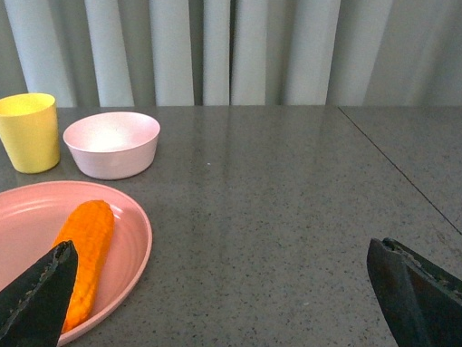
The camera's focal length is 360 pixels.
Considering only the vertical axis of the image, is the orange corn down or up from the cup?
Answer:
Down
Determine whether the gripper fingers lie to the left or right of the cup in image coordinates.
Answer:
Right
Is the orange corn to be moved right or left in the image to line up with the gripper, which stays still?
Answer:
Right
